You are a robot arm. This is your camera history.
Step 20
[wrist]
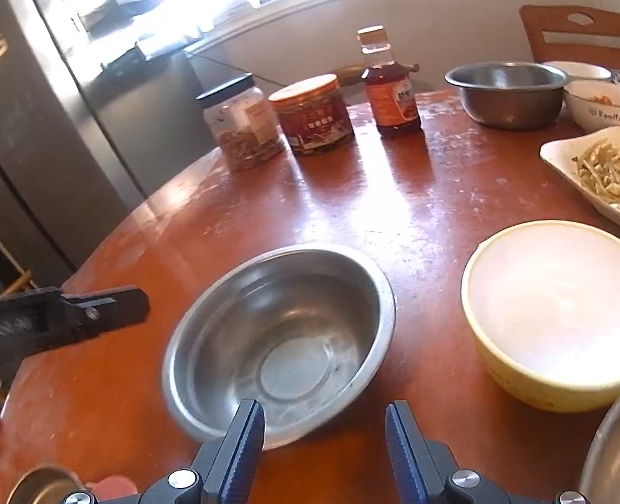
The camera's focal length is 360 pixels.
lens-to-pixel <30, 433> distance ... 0.273 m
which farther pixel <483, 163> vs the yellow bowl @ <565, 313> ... pixel <483, 163>
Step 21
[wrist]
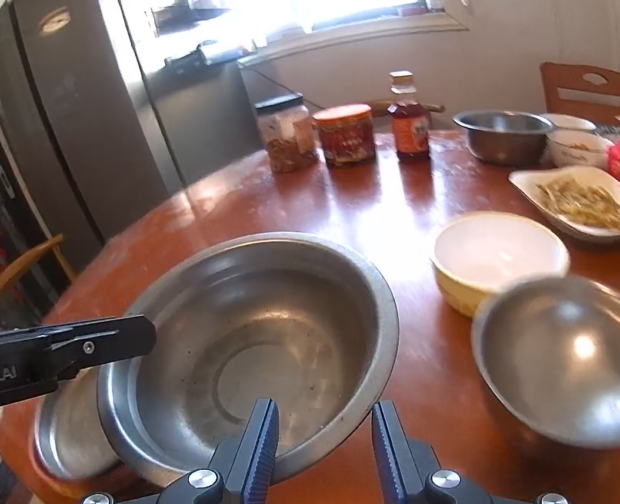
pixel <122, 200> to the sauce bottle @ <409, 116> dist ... 1.000 m
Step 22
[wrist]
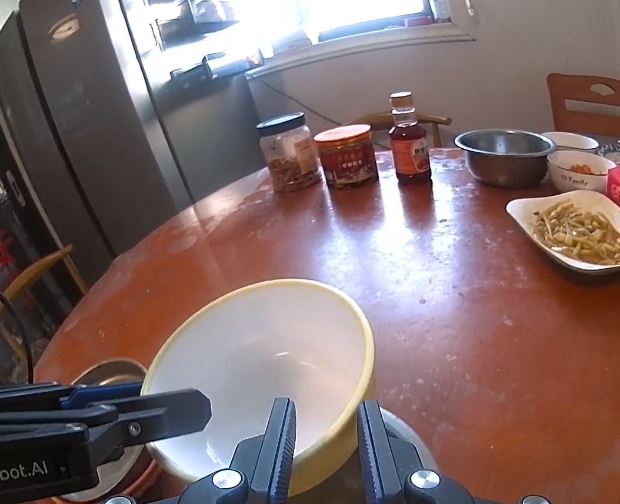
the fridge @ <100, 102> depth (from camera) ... 0.940 m
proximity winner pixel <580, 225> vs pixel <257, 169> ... pixel <580, 225>
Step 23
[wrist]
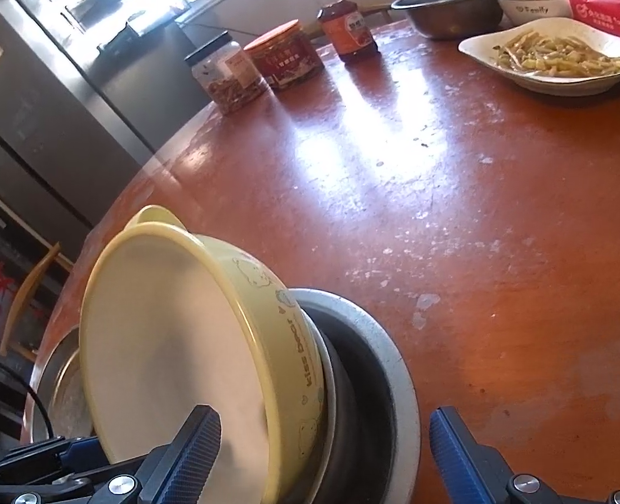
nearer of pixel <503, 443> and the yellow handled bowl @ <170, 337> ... pixel <503, 443>
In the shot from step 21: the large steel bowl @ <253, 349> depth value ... 0.197 m
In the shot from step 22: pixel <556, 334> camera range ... 0.250 m
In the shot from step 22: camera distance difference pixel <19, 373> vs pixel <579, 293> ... 0.854 m
